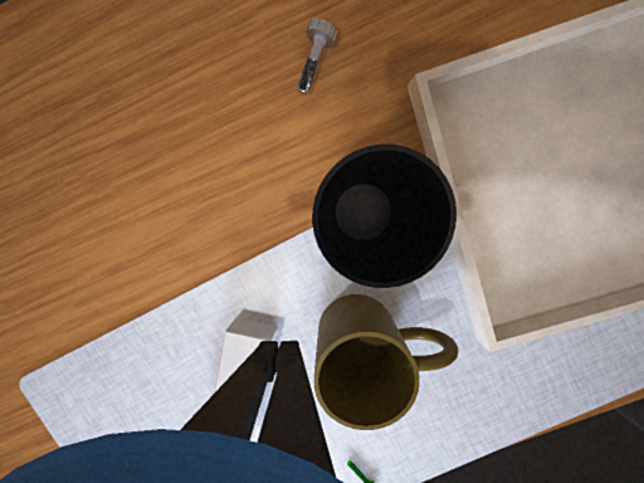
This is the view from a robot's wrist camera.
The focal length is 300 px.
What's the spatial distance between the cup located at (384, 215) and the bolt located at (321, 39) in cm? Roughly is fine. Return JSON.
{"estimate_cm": 14}

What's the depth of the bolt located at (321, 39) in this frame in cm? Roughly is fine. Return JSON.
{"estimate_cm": 23}

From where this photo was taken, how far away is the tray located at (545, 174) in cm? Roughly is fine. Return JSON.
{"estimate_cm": 25}

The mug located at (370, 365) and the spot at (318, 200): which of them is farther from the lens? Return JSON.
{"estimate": "mug located at (370, 365)"}

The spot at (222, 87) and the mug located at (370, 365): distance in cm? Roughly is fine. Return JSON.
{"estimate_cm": 27}

